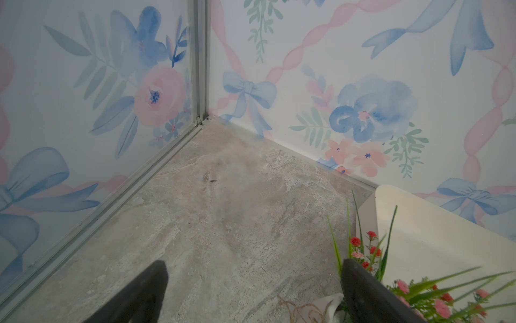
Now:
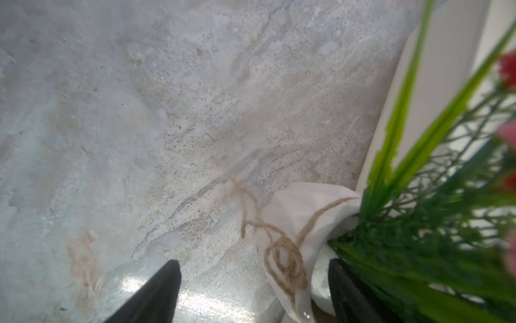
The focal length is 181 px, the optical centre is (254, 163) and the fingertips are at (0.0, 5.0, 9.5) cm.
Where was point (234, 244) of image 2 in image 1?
out of view
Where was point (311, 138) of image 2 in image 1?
[318, 270]
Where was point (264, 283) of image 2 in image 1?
out of view
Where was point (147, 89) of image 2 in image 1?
[232, 243]
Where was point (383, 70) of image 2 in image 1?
[349, 230]
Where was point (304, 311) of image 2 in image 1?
out of view
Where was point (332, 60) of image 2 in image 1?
[320, 226]
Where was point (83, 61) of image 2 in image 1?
[207, 231]
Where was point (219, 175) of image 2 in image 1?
[269, 293]
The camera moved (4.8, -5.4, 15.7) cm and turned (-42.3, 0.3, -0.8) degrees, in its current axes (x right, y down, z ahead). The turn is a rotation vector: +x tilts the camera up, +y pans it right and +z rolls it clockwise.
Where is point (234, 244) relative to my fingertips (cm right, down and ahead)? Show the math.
Match in image 1: out of view, so can't triangulate
Estimated depth ≈ 15.8 cm
Right of the camera ≈ -1.8 cm
Down from the camera ≈ 6.6 cm
From the fingertips = (right, down, depth) − fingertips = (-1.8, 6.6, 15.8) − (0.0, 5.0, 9.5) = (-1.8, 1.6, 6.3) cm
If I closed now, would that point be between the fingertips? no
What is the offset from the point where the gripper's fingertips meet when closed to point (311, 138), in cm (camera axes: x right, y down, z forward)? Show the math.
Match in image 1: (318, 270)
Lens distortion: small, but non-square pixels can throw off triangulation
Estimated depth ≈ 17.5 cm
Right of the camera = (x − centre x) × depth ÷ focal length = (311 − 254) × 17.5 ÷ 181 = 5.5 cm
Down from the camera = (y − centre y) × depth ÷ focal length = (138 − 163) × 17.5 ÷ 181 = -2.4 cm
From the fingertips = (right, down, depth) − fingertips = (5.5, -2.4, 17.5) − (0.0, 5.0, 9.5) = (5.5, -7.4, 8.0) cm
If I closed now, would that point be between the fingertips? no
